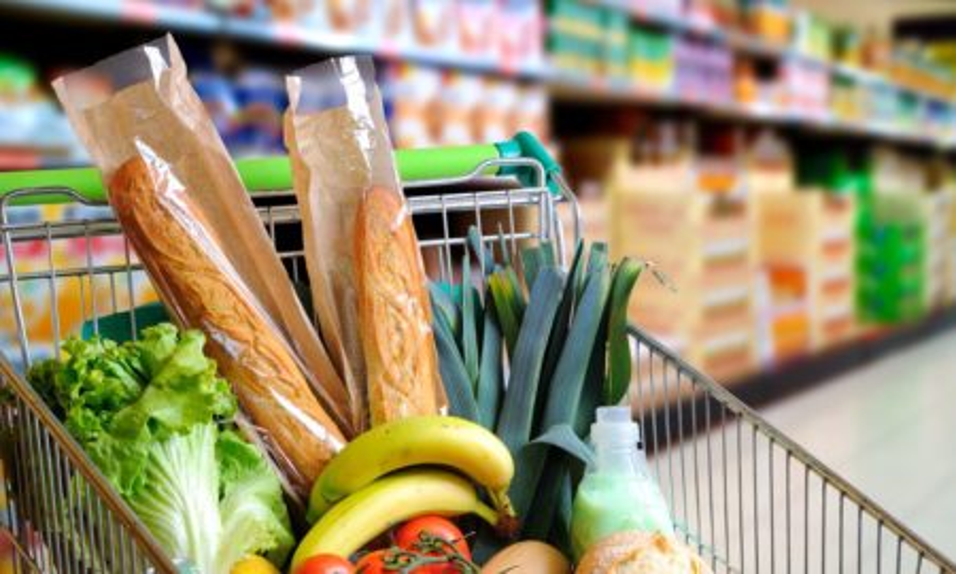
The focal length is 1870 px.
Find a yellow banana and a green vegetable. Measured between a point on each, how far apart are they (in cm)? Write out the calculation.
Yellow banana: at (417, 451), depth ≈ 166.1 cm
Green vegetable: at (538, 366), depth ≈ 181.0 cm
Gap in the image plane ≈ 13.2 cm
Depth gap = 181.0 - 166.1 = 14.9 cm
Straight-line distance = √(gap in the image plane² + depth gap²) = √(13.2² + 14.9²) = 19.9 cm
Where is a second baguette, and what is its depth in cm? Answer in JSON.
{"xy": [224, 319], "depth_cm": 173.5}
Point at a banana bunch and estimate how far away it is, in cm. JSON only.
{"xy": [406, 483], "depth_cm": 166.7}
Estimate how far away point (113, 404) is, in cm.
158.2
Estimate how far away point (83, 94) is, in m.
1.79
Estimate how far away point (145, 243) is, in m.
1.74
